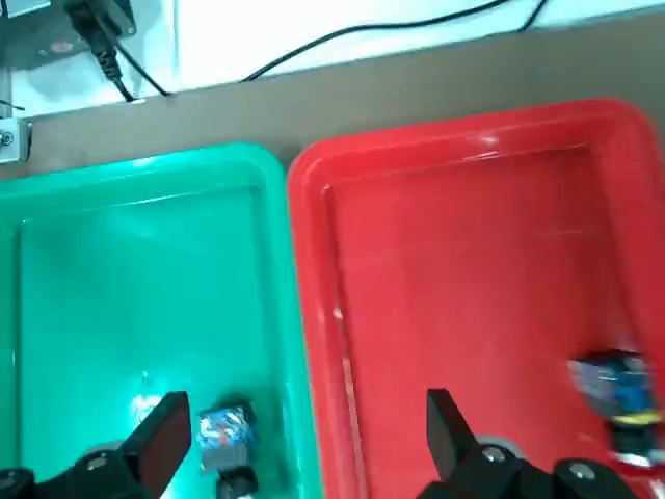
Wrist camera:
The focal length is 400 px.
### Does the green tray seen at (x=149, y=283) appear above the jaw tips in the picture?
Yes

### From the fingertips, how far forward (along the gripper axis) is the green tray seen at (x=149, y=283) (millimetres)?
170 mm

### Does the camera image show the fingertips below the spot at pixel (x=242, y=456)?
No

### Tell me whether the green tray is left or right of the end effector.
Left

